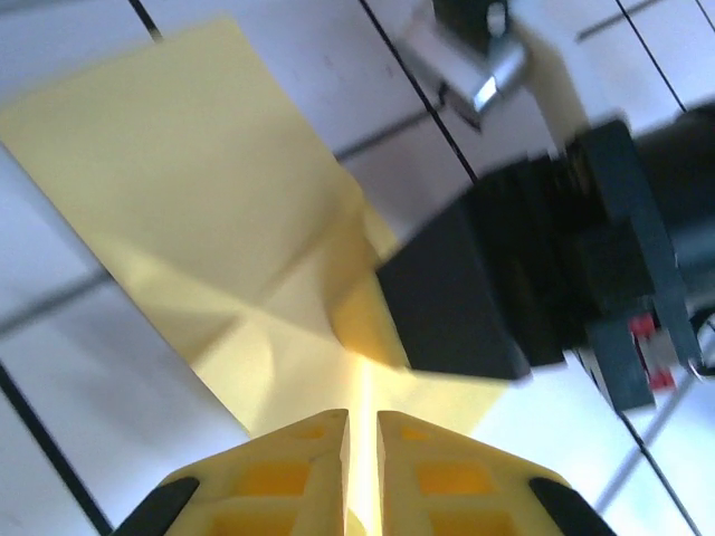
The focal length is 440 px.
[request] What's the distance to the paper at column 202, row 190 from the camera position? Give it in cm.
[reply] I'd say 16.5 cm.
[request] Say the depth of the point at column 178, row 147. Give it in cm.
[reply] That's 16.5 cm.
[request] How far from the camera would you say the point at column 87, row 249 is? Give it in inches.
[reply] It's about 5.7 in away.
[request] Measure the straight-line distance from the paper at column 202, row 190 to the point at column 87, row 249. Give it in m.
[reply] approx 0.044 m
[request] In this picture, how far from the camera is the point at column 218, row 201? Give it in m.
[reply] Maybe 0.166 m.
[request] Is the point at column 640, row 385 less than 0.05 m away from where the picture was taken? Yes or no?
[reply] no
